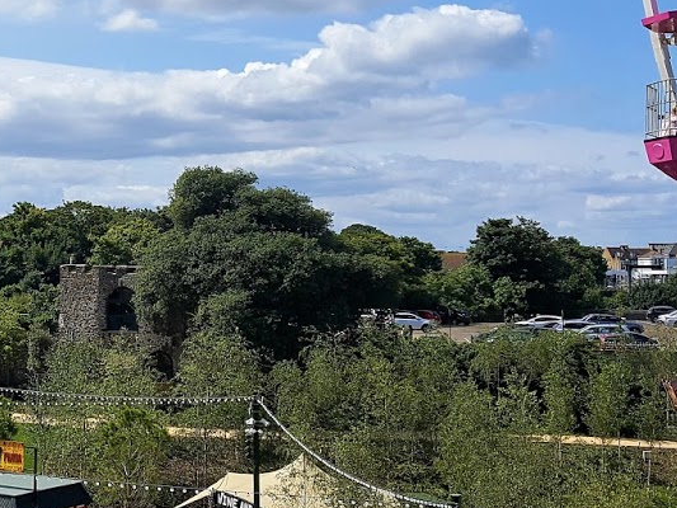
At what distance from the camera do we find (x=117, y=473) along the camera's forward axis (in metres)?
37.0

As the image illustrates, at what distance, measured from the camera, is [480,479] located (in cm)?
3257

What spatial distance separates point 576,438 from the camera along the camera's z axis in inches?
1856

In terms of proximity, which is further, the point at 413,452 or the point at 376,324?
the point at 376,324

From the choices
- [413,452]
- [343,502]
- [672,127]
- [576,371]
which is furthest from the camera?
[576,371]

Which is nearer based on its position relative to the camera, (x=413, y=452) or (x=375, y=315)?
(x=413, y=452)

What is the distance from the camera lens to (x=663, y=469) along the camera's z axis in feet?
148

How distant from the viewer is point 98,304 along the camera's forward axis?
72107mm

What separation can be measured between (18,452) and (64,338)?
107 ft

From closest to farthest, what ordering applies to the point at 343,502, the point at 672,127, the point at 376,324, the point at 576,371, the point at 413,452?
the point at 672,127, the point at 343,502, the point at 413,452, the point at 576,371, the point at 376,324

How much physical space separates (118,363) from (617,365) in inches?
739

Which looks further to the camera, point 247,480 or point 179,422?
point 179,422

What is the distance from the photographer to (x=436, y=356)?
2180 inches

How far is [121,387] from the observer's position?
45624 millimetres

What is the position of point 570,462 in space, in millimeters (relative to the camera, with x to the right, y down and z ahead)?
(5385, 4881, 33363)

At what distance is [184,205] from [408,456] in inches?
1282

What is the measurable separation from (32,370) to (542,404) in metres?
24.6

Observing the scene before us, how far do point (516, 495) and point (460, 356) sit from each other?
26978mm

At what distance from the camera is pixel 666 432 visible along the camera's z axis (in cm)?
4992

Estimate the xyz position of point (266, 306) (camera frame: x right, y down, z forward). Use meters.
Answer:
(-3.38, 2.40, 63.17)

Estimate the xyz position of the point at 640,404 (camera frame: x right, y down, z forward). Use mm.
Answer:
(10534, 5257, 50197)

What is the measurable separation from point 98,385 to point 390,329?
18.8m

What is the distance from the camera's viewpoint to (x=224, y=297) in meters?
62.5
